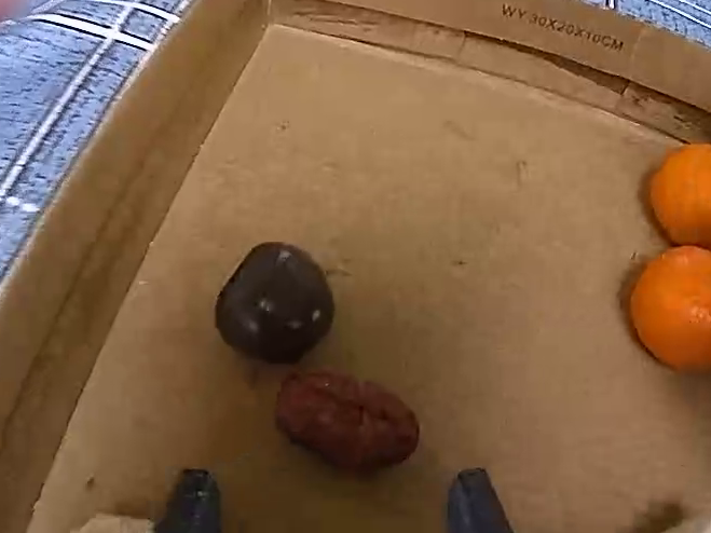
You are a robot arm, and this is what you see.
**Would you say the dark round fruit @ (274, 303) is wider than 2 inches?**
No

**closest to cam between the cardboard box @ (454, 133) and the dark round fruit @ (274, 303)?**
Going with the dark round fruit.

